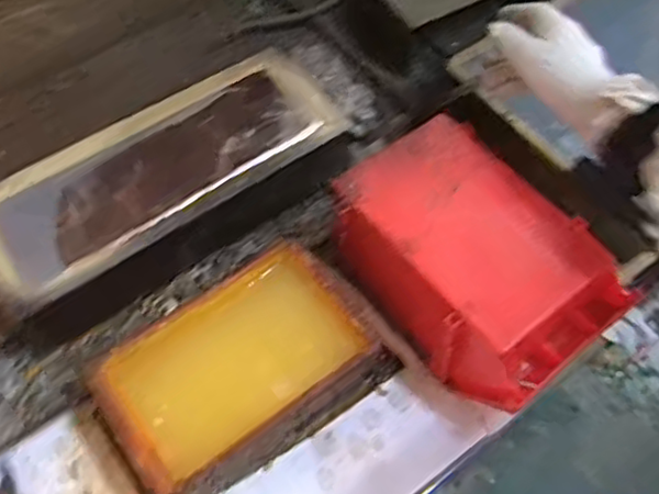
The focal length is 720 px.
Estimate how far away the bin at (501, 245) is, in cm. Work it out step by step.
Edges: (372, 155), (564, 366)
Physical size ≈ 24.7 cm
Size in pixels = √((564 − 372)² + (366 − 155)²) = 285 px
Distance = focal length × physical size / size in pixels = 720 × 24.7 / 285 = 62.4 cm
